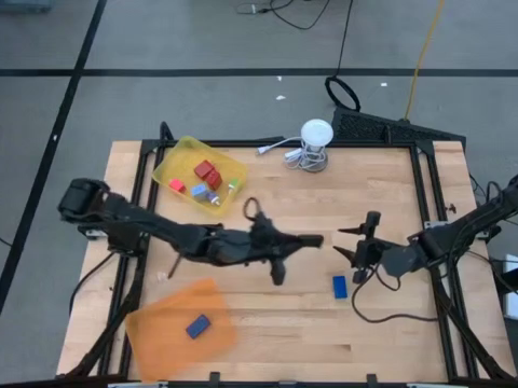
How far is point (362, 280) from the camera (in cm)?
81.1
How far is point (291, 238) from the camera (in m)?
0.813
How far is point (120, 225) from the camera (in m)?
0.853
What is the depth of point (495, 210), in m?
0.700
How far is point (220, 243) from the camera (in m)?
0.667
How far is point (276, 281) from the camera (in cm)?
73.1
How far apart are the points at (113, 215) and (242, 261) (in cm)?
27.8
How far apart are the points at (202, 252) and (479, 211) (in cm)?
58.6
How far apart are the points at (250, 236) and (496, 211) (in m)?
0.515
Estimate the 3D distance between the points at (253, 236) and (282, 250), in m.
0.072
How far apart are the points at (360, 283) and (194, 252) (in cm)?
39.0
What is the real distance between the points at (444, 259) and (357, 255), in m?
0.182
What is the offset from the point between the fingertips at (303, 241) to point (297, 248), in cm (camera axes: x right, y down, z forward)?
-1.6, 1.3, -1.8
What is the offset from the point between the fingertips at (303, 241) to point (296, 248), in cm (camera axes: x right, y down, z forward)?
-1.9, 1.2, -2.1
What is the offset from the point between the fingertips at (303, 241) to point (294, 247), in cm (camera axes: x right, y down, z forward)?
-2.4, 0.8, -3.1
